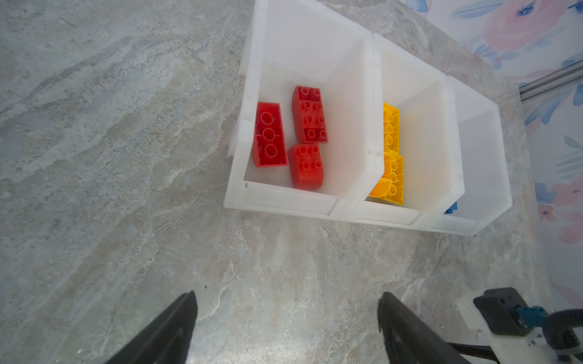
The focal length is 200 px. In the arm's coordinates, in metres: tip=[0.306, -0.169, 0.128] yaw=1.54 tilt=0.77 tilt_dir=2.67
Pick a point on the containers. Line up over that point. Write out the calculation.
Containers: at (315, 37)
Where the gripper would land: (238, 267)
Error right in the image ≈ 0.057 m
Error up in the image ≈ 0.215 m
Image right, in the arm's axes = (cos(yaw), sin(yaw)) = (cos(1.54), sin(1.54)) = (0.031, 1.000)
Image up, in the arm's axes = (-sin(yaw), cos(yaw)) = (-1.000, 0.031)
Move = error right × image right + error up × image up = 0.057 × (0.031, 1.000) + 0.215 × (-1.000, 0.031) = (-0.213, 0.064) m
Goal = tip + move = (0.306, -0.169) + (-0.213, 0.064) = (0.093, -0.105) m
Distance to move = √((-0.213)² + 0.064²) = 0.222 m
Lined up to begin with (within 0.02 m)? 0.222 ≥ 0.02, so no
